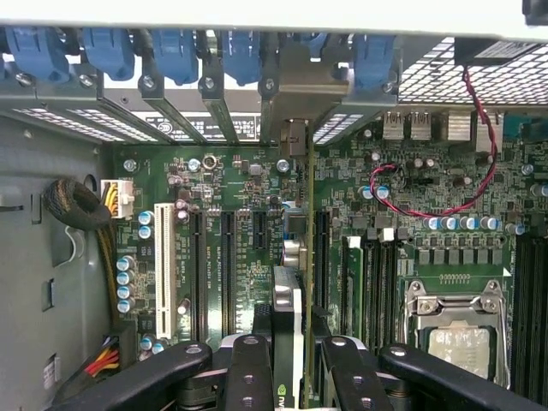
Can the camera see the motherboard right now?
yes
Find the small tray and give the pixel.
No small tray in view, so I can't say.
